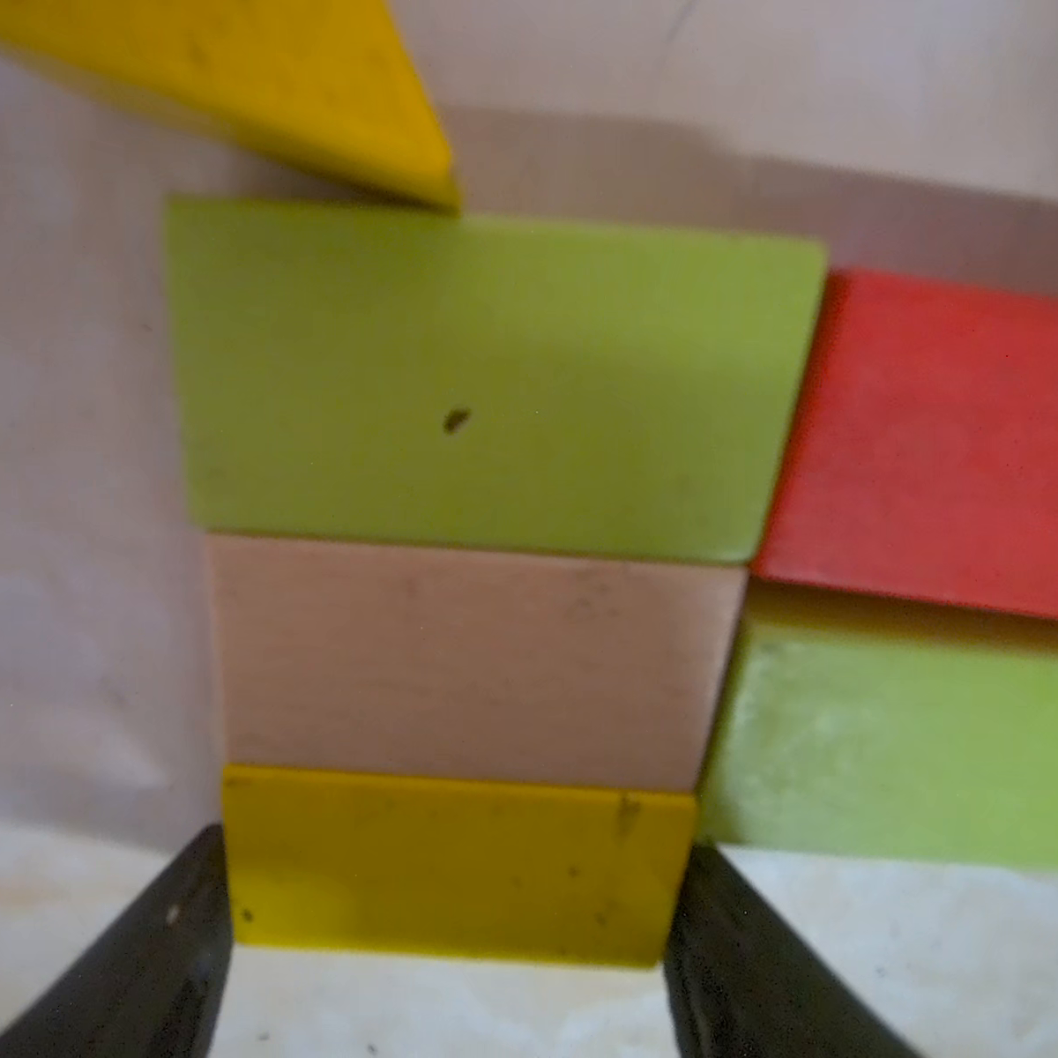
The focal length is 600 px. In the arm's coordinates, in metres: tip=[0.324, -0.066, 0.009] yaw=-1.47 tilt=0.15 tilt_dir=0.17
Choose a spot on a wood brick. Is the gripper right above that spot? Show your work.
Wood brick: at (467, 659)
Going straight down, the gripper lands at: (444, 859)
Offset right in the picture ≈ 0.002 m
Offset up in the picture ≈ 0.043 m
Picture right, in the arm's axes = (cos(yaw), sin(yaw)) = (cos(-1.47), sin(-1.47)) = (0.101, -0.995)
Picture up, in the arm's axes = (-sin(yaw), cos(yaw)) = (0.995, 0.101)
Move = offset right × picture right + offset up × picture up = 0.002 × (0.101, -0.995) + 0.043 × (0.995, 0.101) = (0.043, 0.002) m
Goal = tip + move = (0.324, -0.066) + (0.043, 0.002) = (0.367, -0.064) m
Length of the move = √(0.043² + 0.002²) = 0.043 m
Lined up (within 0.02 m)? 0.043 ≥ 0.02, so no
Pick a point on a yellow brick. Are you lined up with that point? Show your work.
Yellow brick: at (458, 879)
Going straight down, the gripper lands at: (444, 859)
Offset right in the picture ≈ 0.001 m
Offset up in the picture ≈ 0.012 m (as if seen from straight overhead; perspective puts the point's pixel below the landing spot)
Picture right, in the arm's axes = (cos(yaw), sin(yaw)) = (cos(-1.47), sin(-1.47)) = (0.101, -0.995)
Picture up, in the arm's axes = (-sin(yaw), cos(yaw)) = (0.995, 0.101)
Move = offset right × picture right + offset up × picture up = 0.001 × (0.101, -0.995) + 0.012 × (0.995, 0.101) = (0.012, 0.000) m
Goal = tip + move = (0.324, -0.066) + (0.012, 0.000) = (0.336, -0.066) m
Length of the move = √(0.012² + 0.000²) = 0.012 m
Lined up (within 0.02 m)? 0.012 < 0.02, so yes
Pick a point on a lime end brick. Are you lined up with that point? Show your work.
Lime end brick: at (485, 385)
Going straight down, the gripper lands at: (444, 859)
Offset right in the picture ≈ 0.004 m
Offset up in the picture ≈ 0.072 m
Picture right, in the arm's axes = (cos(yaw), sin(yaw)) = (cos(-1.47), sin(-1.47)) = (0.101, -0.995)
Picture up, in the arm's axes = (-sin(yaw), cos(yaw)) = (0.995, 0.101)
Move = offset right × picture right + offset up × picture up = 0.004 × (0.101, -0.995) + 0.072 × (0.995, 0.101) = (0.072, 0.003) m
Goal = tip + move = (0.324, -0.066) + (0.072, 0.003) = (0.396, -0.063) m
Length of the move = √(0.072² + 0.003²) = 0.072 m
Lined up (within 0.02 m)? 0.072 ≥ 0.02, so no
